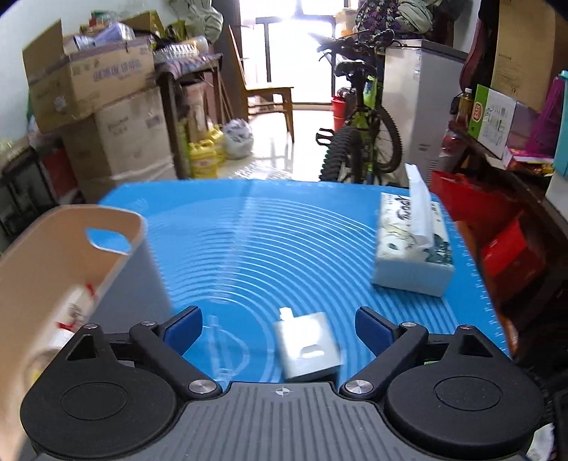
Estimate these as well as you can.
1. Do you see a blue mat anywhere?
yes
